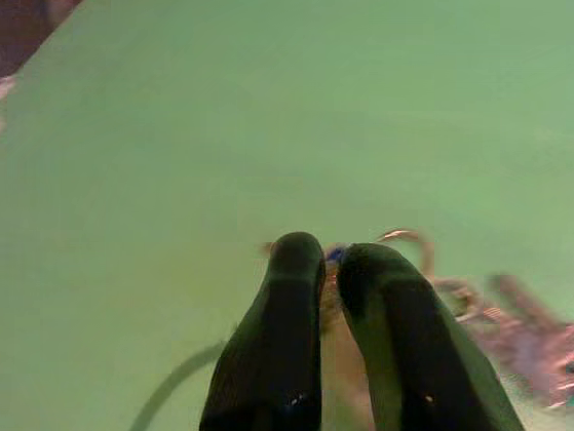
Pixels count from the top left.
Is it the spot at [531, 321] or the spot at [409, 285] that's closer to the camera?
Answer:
The spot at [409, 285].
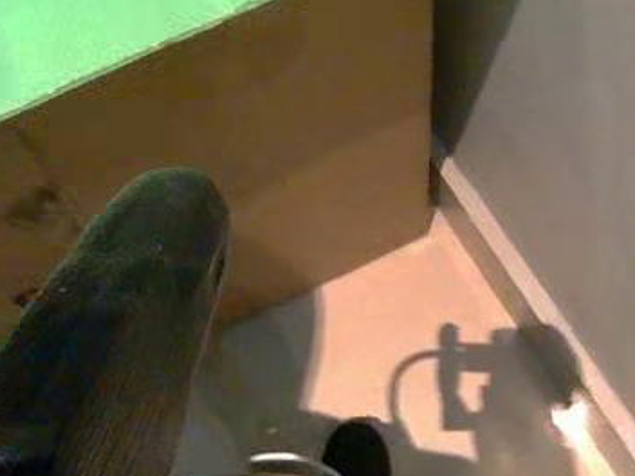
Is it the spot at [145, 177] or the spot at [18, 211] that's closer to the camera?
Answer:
The spot at [145, 177].
